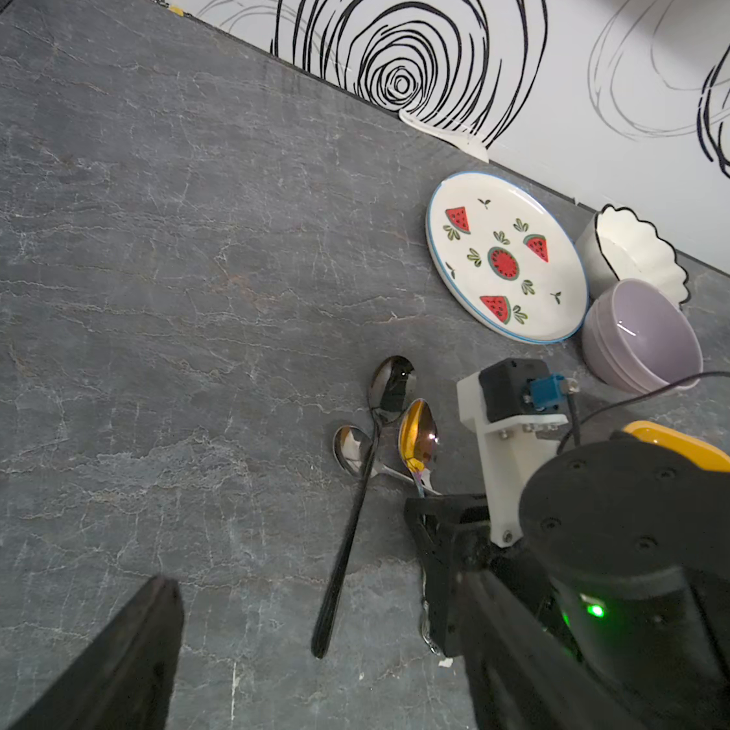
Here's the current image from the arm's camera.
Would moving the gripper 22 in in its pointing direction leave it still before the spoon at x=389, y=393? no
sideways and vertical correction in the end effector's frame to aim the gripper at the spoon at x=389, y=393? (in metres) right: 0.058, then down: 0.103
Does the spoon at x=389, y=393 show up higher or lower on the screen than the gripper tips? higher
